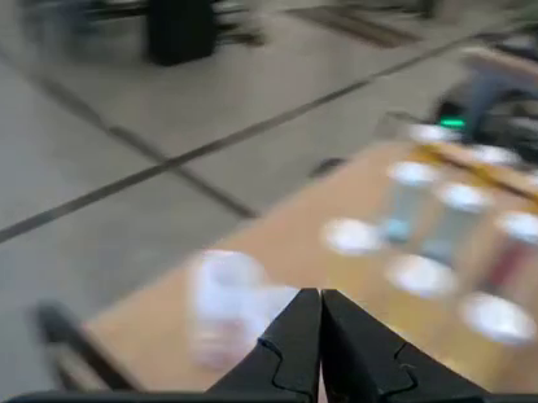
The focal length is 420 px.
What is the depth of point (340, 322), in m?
0.085
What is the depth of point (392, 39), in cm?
437.2
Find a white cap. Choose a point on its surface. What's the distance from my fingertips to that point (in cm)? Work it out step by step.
Where the fingertips would meet: pixel (326, 310), depth ≈ 11.0 cm
White cap: pixel (497, 318), depth ≈ 21.2 cm
Forward = object depth − fingertip depth = 21.2 − 11.0 = 10.2 cm
Right of the fingertips ≈ 9.6 cm
Down from the fingertips ≈ 2.2 cm
Total distance = √(forward² + right² + down²) = √(10.2² + 9.6² + 2.2²) = 14.2 cm
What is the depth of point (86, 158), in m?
2.084
